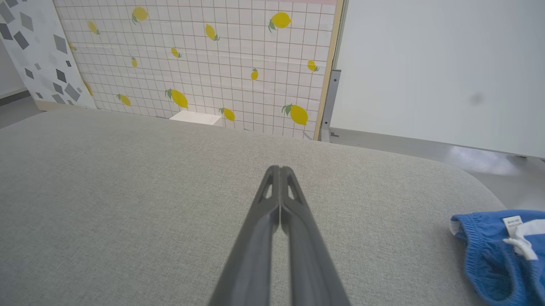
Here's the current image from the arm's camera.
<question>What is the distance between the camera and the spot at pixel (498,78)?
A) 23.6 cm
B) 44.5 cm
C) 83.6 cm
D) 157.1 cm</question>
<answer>C)</answer>
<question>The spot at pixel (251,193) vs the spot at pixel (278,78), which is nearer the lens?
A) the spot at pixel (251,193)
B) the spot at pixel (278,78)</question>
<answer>A)</answer>
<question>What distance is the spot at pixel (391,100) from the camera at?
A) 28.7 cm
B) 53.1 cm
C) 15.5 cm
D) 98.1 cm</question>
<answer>D)</answer>
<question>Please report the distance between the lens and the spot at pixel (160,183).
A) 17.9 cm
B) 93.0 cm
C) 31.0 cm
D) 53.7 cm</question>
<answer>C)</answer>
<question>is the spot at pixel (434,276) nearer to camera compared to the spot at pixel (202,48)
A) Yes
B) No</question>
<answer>A)</answer>
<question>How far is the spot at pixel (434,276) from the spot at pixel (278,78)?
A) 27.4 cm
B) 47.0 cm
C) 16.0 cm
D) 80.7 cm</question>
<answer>D)</answer>
